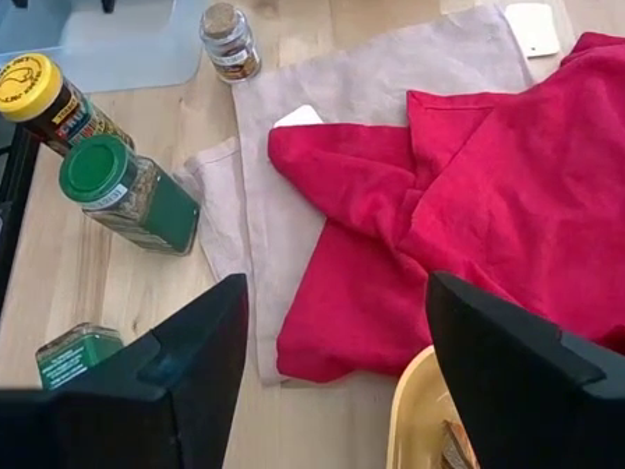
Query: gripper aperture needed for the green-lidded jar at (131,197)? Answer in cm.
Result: ~5.0 centimetres.
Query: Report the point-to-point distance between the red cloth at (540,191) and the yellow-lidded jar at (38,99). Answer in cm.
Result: ~33.5 centimetres.
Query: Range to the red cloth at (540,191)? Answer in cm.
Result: ~29.2 centimetres.
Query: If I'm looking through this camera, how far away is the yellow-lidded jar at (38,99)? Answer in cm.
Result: ~29.9 centimetres.
